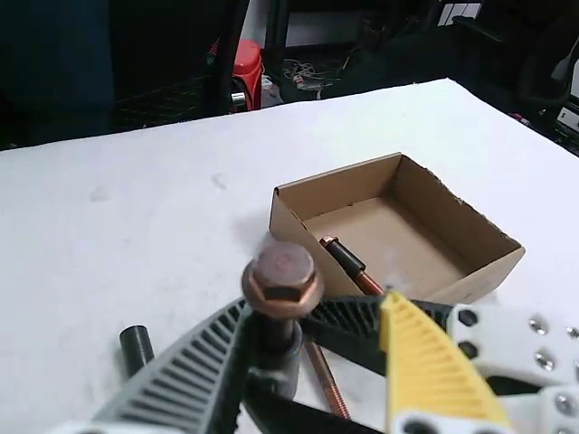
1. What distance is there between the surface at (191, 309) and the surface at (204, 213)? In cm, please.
10.7
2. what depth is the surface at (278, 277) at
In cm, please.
10.2
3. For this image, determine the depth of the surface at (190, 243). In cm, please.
35.6
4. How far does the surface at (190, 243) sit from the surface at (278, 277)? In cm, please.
26.8
